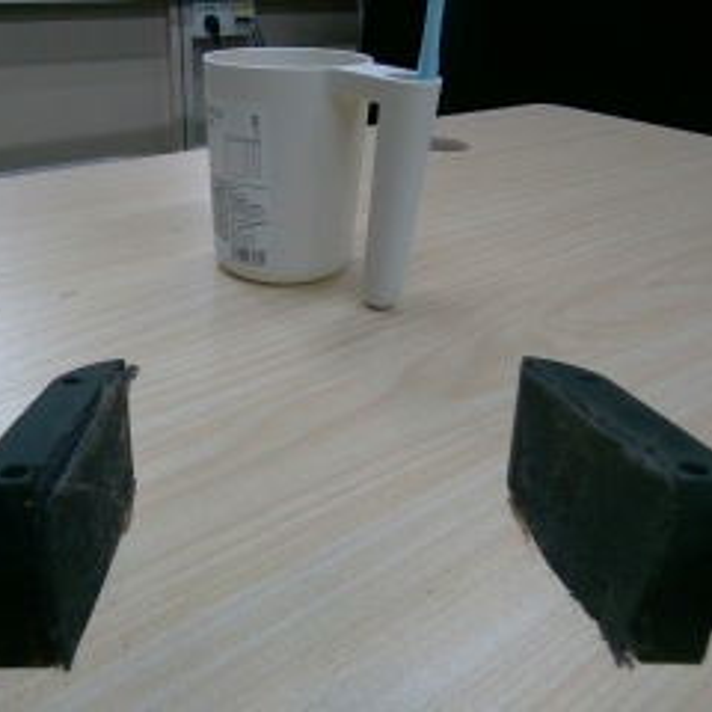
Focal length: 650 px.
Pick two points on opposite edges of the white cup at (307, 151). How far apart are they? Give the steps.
Actual size ≈ 11.6 cm
Edge pixels: (284, 284), (326, 50)
Apparent size = √((326 − 284)² + (284 − 50)²) = 238 px
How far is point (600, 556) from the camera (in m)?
0.077
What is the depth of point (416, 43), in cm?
144.6
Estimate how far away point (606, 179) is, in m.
0.472
